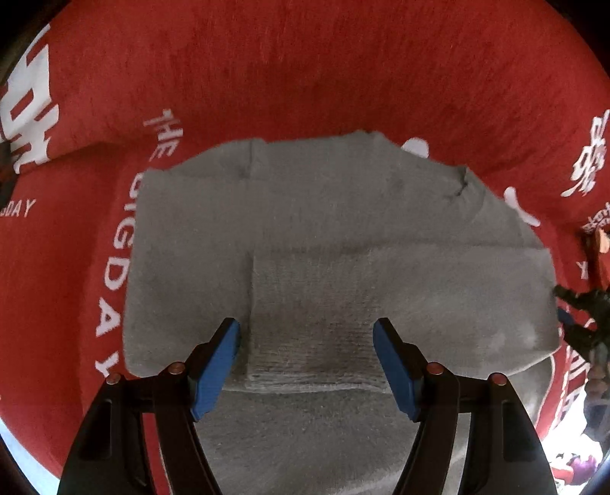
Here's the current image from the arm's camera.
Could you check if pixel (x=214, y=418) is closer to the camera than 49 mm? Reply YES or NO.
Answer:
NO.
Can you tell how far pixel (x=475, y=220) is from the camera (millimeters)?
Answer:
202 mm.
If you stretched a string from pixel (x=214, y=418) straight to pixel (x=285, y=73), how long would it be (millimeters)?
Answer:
245 mm.
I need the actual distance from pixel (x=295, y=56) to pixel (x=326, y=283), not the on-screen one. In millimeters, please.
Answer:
166 mm.
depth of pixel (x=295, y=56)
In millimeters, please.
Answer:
123 mm.
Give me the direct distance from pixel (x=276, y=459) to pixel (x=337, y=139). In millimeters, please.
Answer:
260 mm.
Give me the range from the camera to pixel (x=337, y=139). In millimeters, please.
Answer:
198 mm.
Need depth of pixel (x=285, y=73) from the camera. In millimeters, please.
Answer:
139 mm.
